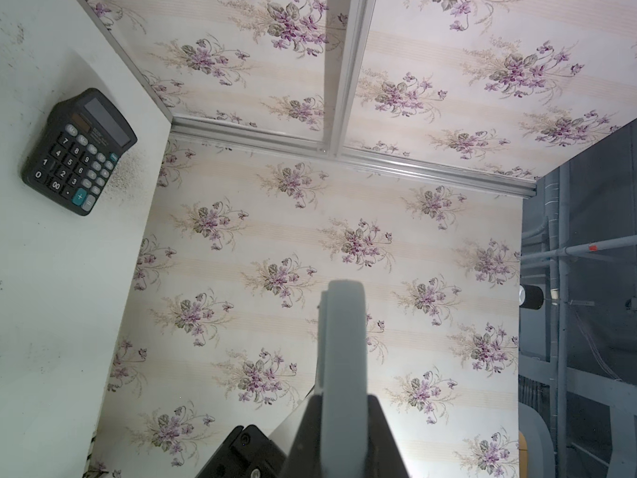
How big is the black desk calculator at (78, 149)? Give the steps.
Real size ≈ 14.7 cm
Endpoints: (47, 197), (110, 101)
Size in the image = √((110 - 47)² + (197 - 101)²) = 115 px
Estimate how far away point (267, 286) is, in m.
0.768
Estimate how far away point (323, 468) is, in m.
0.068
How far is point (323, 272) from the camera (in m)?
0.790
